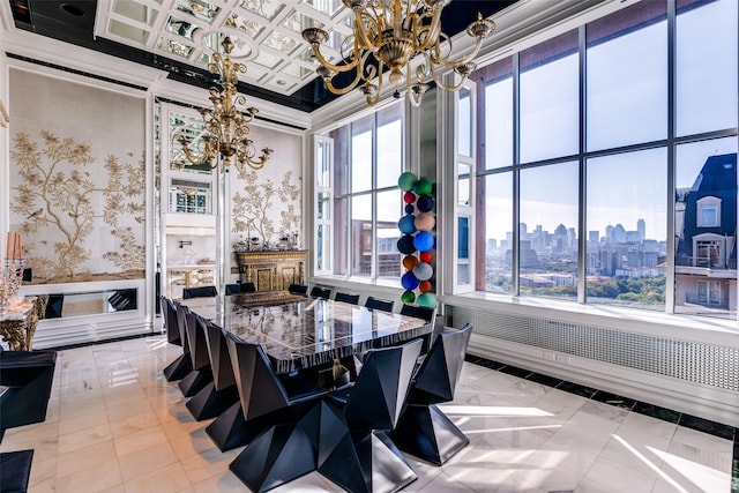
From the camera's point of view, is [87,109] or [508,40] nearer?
[508,40]

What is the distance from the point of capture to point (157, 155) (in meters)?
5.66

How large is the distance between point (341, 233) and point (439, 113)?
3.50 metres

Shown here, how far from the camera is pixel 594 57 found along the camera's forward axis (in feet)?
13.3

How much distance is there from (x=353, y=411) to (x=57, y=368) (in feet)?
13.2

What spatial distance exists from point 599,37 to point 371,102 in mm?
3100

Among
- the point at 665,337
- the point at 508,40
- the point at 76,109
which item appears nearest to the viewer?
the point at 665,337

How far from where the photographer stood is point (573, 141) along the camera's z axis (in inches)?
165

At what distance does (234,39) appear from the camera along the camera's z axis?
188 inches

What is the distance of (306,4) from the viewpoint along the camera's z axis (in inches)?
161

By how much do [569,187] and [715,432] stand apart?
2.63m

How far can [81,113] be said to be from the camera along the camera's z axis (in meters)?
5.05

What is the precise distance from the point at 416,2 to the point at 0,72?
18.0 ft

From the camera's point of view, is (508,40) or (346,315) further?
(508,40)

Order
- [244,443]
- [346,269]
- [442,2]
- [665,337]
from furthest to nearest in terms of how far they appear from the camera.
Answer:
[346,269] → [665,337] → [244,443] → [442,2]

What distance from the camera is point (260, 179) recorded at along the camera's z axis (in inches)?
273

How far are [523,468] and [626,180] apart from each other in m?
3.14

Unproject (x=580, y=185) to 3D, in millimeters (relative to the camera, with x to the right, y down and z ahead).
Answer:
(2448, -711, 4098)

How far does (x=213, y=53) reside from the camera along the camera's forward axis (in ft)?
14.9

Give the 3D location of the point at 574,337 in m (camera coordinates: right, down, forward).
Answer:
(2.14, 0.95, 3.68)

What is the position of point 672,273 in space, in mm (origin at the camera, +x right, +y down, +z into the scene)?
(2961, 259, 3445)

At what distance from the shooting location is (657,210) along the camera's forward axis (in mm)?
3566

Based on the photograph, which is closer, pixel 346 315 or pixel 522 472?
pixel 522 472
